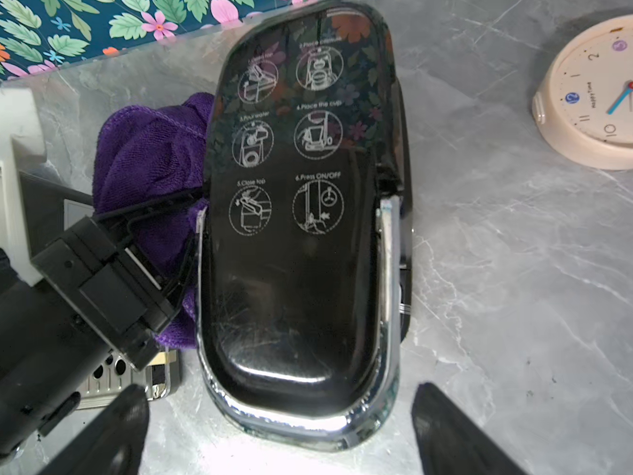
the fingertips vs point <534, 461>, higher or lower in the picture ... higher
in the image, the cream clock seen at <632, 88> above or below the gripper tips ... above
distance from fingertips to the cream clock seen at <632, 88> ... 39.4 centimeters
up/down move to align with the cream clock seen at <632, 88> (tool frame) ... up by 5.7 centimeters
